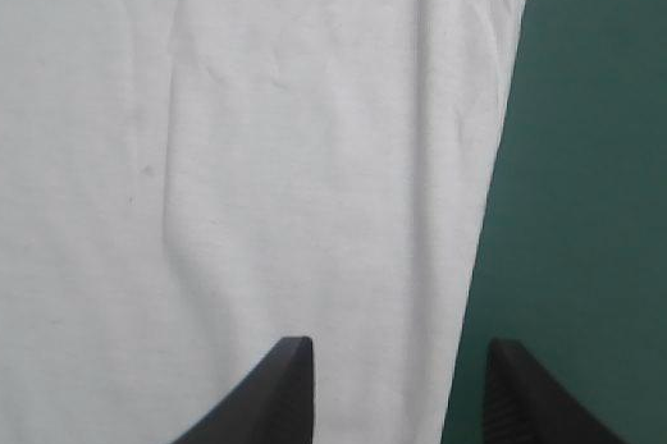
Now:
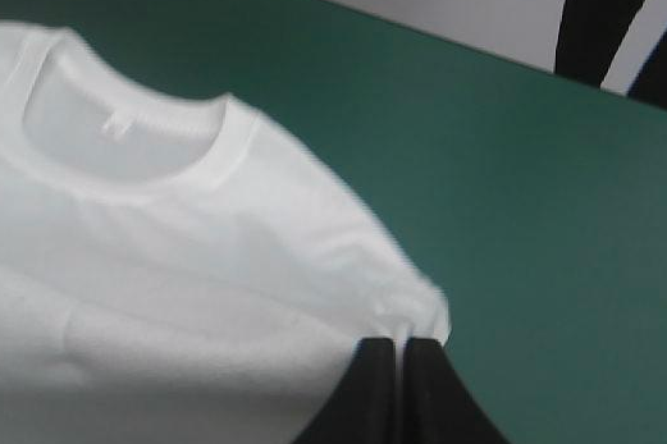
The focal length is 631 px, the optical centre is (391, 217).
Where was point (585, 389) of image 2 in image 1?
out of view
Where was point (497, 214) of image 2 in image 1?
out of view
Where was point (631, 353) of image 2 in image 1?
out of view
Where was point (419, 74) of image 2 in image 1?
out of view
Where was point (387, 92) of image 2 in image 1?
out of view
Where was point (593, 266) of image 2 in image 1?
out of view
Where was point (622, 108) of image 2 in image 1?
out of view
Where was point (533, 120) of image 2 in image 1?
out of view
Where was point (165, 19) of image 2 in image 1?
out of view
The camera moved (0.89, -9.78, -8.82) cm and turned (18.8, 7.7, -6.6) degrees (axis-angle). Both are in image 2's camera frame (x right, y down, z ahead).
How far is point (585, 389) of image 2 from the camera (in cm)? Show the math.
Match in image 1: out of view, so can't triangulate
Depth by eye ≈ 39.8 cm
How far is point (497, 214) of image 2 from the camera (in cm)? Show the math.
Match in image 1: out of view, so can't triangulate
Depth by eye ≈ 45.6 cm
